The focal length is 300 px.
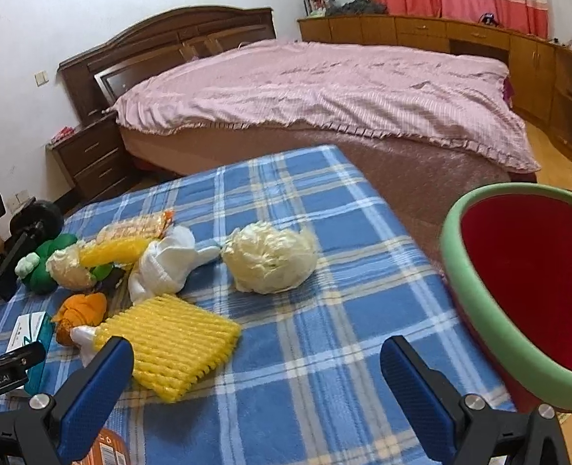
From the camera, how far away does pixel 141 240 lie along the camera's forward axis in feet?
0.770

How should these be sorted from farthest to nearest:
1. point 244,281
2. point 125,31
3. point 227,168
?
point 125,31 > point 227,168 > point 244,281

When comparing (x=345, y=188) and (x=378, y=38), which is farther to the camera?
(x=378, y=38)

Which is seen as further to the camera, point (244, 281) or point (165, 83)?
point (165, 83)

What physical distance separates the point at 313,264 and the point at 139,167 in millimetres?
1777

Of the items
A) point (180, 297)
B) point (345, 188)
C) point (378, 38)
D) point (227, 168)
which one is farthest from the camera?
point (378, 38)

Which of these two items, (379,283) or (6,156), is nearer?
(379,283)

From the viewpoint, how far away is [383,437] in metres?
0.134

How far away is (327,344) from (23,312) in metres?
0.349

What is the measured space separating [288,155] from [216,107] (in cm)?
76.6

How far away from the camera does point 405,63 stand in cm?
121.2

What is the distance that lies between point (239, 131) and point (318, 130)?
0.989ft

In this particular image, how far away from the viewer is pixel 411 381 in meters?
0.081

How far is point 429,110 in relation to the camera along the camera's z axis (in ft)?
2.057

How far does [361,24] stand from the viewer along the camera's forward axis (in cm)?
249.1

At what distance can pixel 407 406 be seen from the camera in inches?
3.23

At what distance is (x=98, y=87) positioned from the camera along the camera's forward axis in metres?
1.541

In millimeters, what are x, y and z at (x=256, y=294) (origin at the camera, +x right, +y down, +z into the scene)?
(-23, 49, 233)

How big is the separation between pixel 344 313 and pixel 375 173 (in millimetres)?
589

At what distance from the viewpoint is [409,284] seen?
216 mm

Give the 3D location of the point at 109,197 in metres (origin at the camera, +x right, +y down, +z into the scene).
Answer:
(-1.096, -0.237, 1.644)

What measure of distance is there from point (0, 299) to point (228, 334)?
1.243ft

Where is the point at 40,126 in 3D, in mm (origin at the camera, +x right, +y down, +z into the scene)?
(-1568, -739, 1384)
